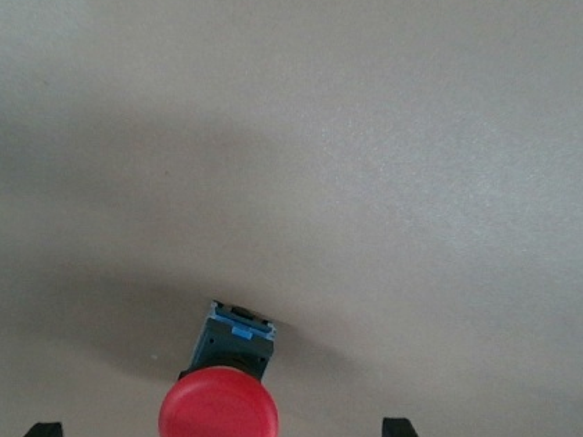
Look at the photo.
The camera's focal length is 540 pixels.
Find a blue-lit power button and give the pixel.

Not in view.

I'd like the distance from the camera to the red button located at (218, 425).

16.7 cm.

